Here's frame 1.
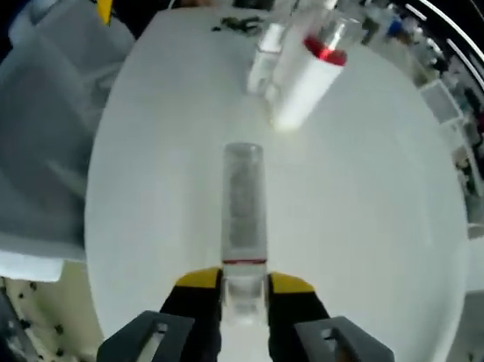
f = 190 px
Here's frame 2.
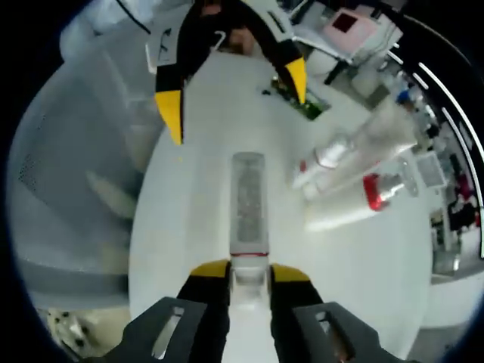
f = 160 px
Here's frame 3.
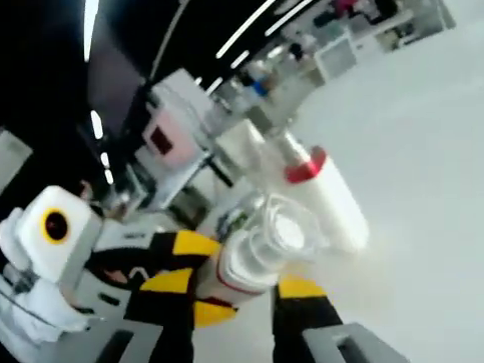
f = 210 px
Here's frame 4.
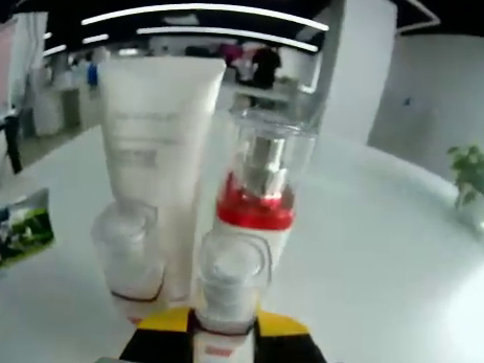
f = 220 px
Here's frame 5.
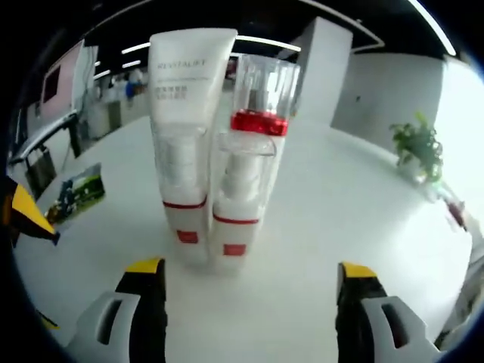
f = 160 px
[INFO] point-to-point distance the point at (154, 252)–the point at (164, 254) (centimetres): 1.2
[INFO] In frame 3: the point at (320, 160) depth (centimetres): 17.3
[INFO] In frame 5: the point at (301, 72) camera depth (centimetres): 213.9
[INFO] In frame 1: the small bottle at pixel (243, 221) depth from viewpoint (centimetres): 10.7
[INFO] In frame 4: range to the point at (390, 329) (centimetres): 16.1
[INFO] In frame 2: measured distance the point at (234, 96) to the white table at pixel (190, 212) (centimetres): 24.7
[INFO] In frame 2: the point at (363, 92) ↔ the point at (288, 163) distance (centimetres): 343.7
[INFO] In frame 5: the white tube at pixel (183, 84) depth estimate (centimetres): 7.7
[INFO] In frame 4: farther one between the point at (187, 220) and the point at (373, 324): point at (373, 324)
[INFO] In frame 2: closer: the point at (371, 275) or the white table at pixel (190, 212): white table at pixel (190, 212)
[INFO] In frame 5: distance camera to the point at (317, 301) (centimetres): 11.8
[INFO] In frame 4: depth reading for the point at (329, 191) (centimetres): 42.2
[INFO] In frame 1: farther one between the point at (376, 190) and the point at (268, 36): point at (376, 190)
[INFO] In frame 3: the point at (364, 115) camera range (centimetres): 43.8
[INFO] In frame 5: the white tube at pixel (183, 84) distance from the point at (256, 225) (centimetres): 9.7
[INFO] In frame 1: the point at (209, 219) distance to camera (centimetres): 18.3
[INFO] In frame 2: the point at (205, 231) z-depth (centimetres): 18.9
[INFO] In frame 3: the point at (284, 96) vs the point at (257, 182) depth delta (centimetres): 240.2
